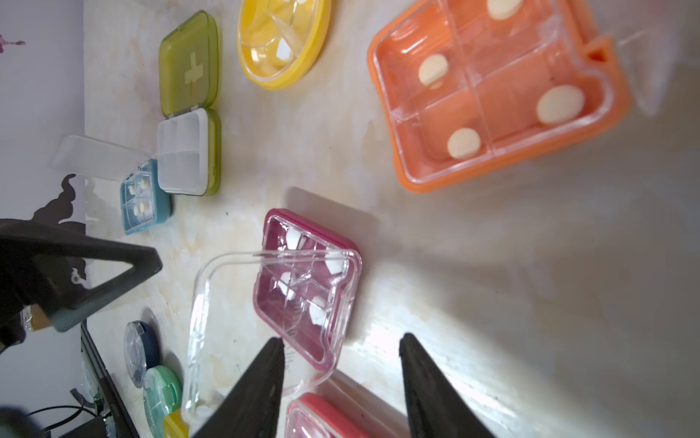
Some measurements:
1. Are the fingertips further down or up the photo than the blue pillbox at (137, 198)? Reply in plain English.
In the photo, the fingertips appear further down.
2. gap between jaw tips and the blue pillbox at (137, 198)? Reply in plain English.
Distance from the fingertips to the blue pillbox at (137, 198): 326 millimeters.
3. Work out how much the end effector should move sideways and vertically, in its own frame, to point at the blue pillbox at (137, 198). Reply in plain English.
The in-plane displacement from the gripper axis to the blue pillbox at (137, 198) amounts to 250 millimeters left and 29 millimeters down.
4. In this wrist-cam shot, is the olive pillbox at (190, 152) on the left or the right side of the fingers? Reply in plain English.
Relative to my fingers, the olive pillbox at (190, 152) is on my left.
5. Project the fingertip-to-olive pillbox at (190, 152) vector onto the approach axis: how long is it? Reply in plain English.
The approach-axis offset between the TCP and the olive pillbox at (190, 152) is 150 millimeters.
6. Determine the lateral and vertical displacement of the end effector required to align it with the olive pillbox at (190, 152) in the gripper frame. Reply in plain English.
To center the olive pillbox at (190, 152) on the tool axis, the gripper moves 135 millimeters left and 37 millimeters up.
